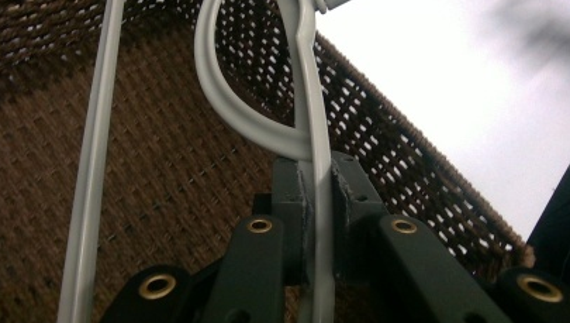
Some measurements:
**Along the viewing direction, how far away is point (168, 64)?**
30.5 cm

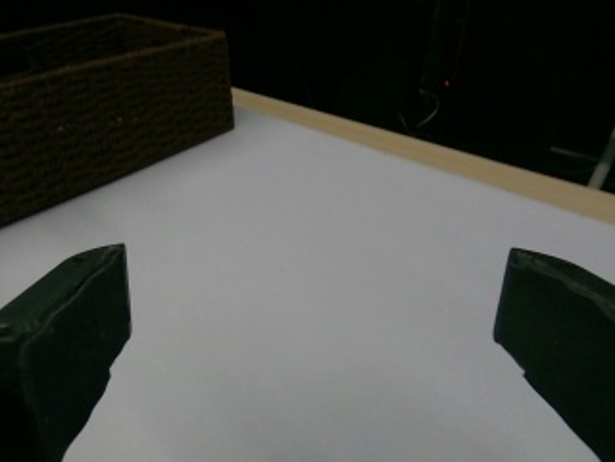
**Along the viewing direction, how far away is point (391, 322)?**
28.5 cm

